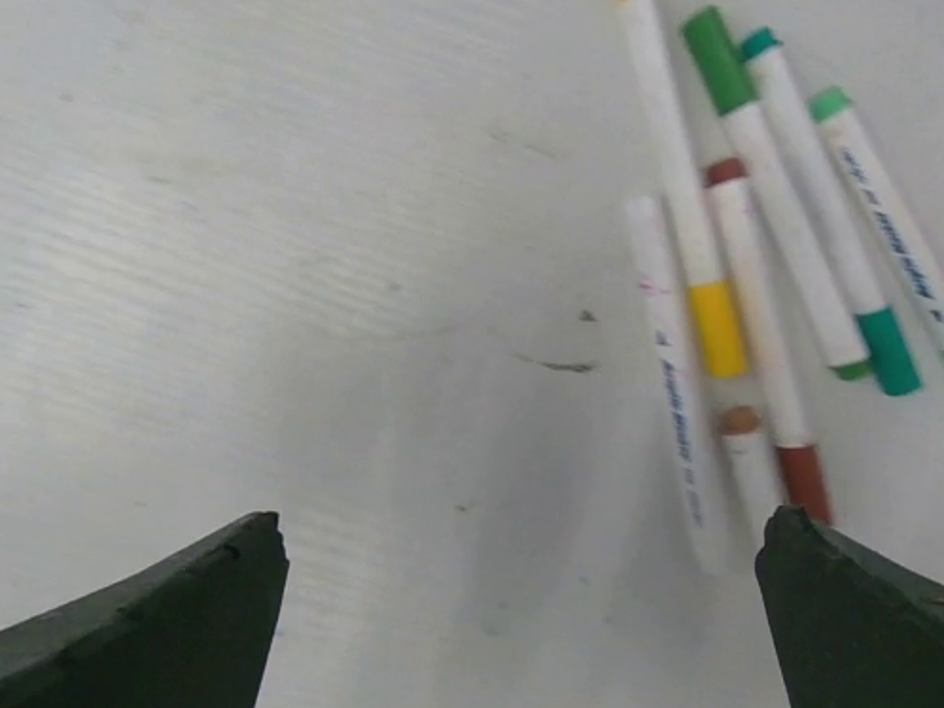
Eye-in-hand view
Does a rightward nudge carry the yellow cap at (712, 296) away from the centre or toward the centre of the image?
away from the centre

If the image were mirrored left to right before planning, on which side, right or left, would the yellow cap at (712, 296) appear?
left

